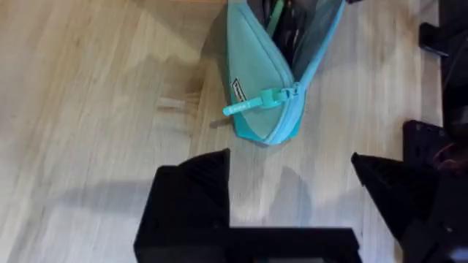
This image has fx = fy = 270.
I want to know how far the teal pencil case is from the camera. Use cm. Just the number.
24
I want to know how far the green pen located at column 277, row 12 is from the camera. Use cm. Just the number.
30
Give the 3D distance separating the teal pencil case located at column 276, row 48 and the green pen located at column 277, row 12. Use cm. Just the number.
9
